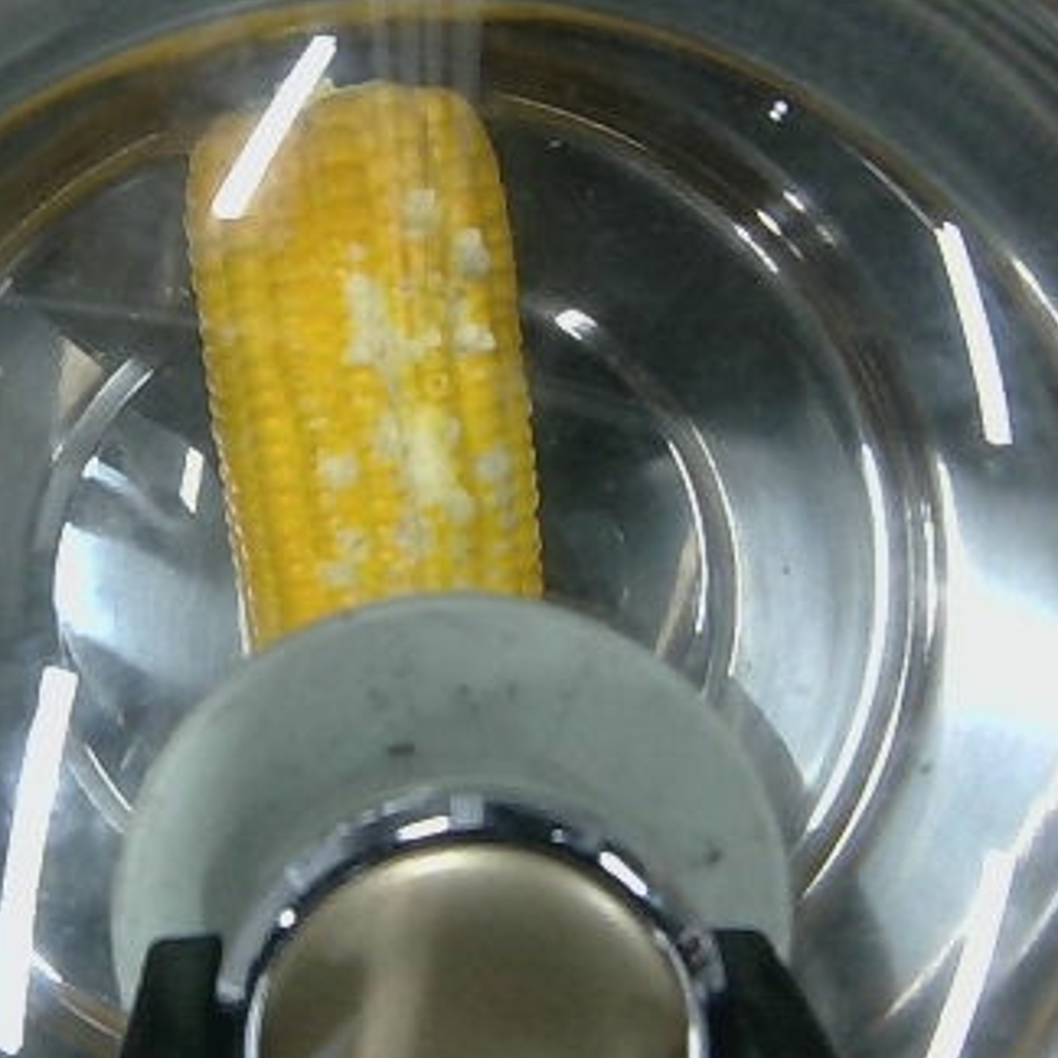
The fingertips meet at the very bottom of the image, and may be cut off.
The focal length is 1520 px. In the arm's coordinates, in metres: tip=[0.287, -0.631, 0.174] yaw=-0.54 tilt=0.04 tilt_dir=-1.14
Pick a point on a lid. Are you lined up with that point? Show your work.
Lid: at (687, 63)
Going straight down, the gripper lands at: (454, 1017)
Error right in the picture ≈ 0.036 m
Error up in the picture ≈ 0.104 m
Picture right, in the arm's axes = (cos(yaw), sin(yaw)) = (cos(-0.54), sin(-0.54)) = (0.858, -0.514)
Picture up, in the arm's axes = (-sin(yaw), cos(yaw)) = (0.514, 0.858)
Move = error right × picture right + error up × picture up = 0.036 × (0.858, -0.514) + 0.104 × (0.514, 0.858) = (0.084, 0.071) m
New position = tip + move = (0.287, -0.631) + (0.084, 0.071) = (0.371, -0.560) m
Distance to move = √(0.084² + 0.071²) = 0.110 m
Lined up (within 0.02 m)? 0.110 ≥ 0.02, so no
